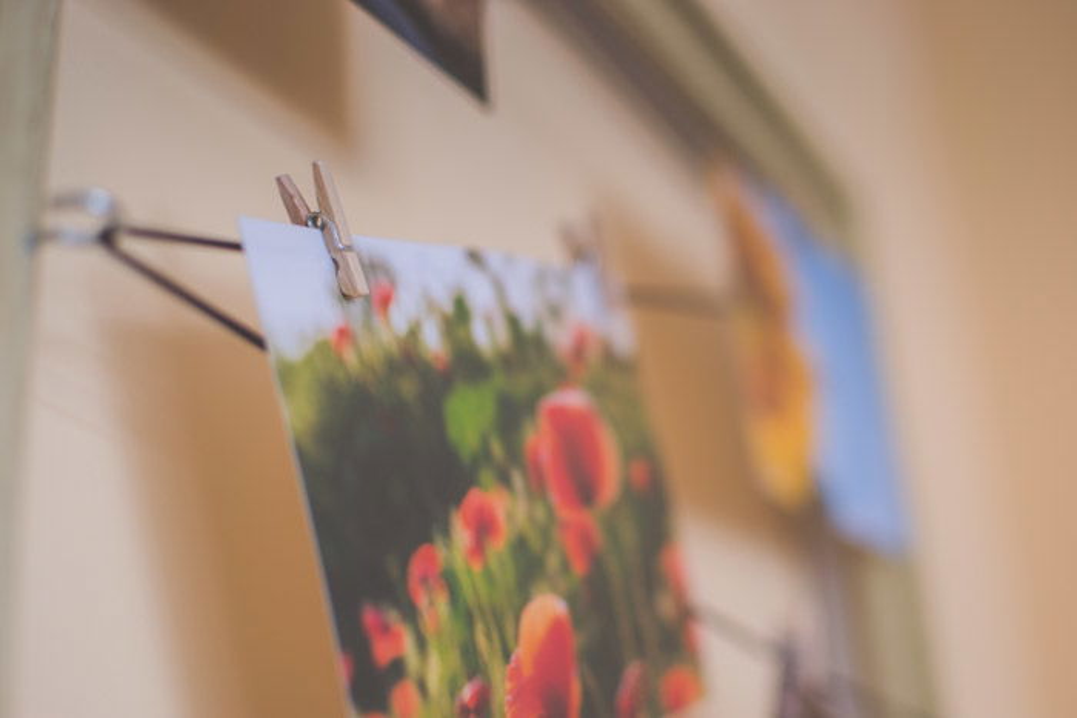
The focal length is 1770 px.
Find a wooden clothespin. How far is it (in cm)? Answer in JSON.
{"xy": [326, 226], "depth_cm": 37.5}
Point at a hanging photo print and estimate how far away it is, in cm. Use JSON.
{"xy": [810, 372], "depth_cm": 68.0}
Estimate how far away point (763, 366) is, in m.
0.637
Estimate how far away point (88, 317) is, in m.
0.376
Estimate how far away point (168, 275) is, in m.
0.391
